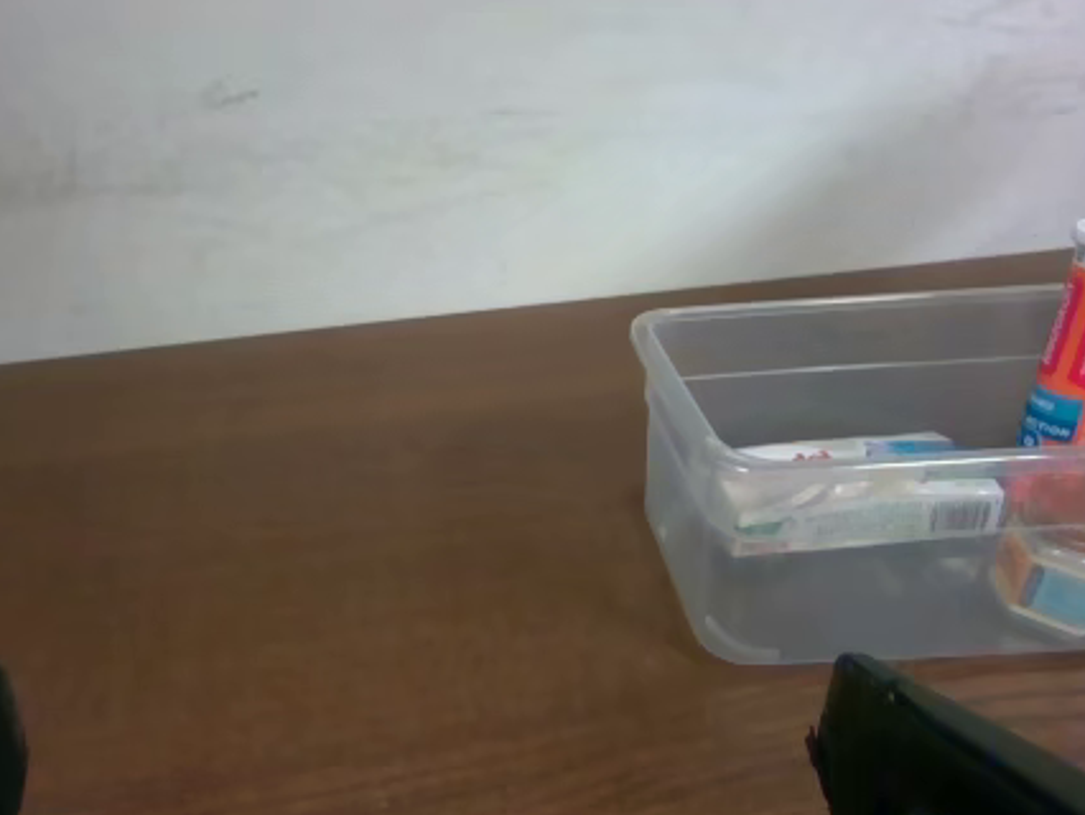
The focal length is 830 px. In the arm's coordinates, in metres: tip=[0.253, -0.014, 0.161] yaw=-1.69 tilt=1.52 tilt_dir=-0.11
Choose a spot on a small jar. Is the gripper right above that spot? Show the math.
Small jar: at (1078, 541)
Going straight down, the gripper lands: below the image
Gap right in the image ≈ 0.219 m
Gap up in the image ≈ 0.161 m
Image right, in the arm's axes = (cos(yaw), sin(yaw)) = (cos(-1.69), sin(-1.69)) = (-0.119, -0.993)
Image up, in the arm's axes = (-sin(yaw), cos(yaw)) = (0.993, -0.119)
Move = gap right × image right + gap up × image up = 0.219 × (-0.119, -0.993) + 0.161 × (0.993, -0.119) = (0.134, -0.237) m
Goal = tip + move = (0.253, -0.014) + (0.134, -0.237) = (0.387, -0.251) m
Length of the move = √(0.134² + (-0.237)²) = 0.272 m
Lined up (within 0.02 m)? 0.272 ≥ 0.02, so no
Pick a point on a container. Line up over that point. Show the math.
Container: at (887, 362)
Going straight down, the gripper lands: below the image
Gap right in the image ≈ 0.206 m
Gap up in the image ≈ 0.279 m
Image right, in the arm's axes = (cos(yaw), sin(yaw)) = (cos(-1.69), sin(-1.69)) = (-0.119, -0.993)
Image up, in the arm's axes = (-sin(yaw), cos(yaw)) = (0.993, -0.119)
Move = gap right × image right + gap up × image up = 0.206 × (-0.119, -0.993) + 0.279 × (0.993, -0.119) = (0.253, -0.238) m
Goal = tip + move = (0.253, -0.014) + (0.253, -0.238) = (0.506, -0.252) m
Length of the move = √(0.253² + (-0.238)²) = 0.347 m
Lined up before moving (within 0.02 m)? 0.347 ≥ 0.02, so no
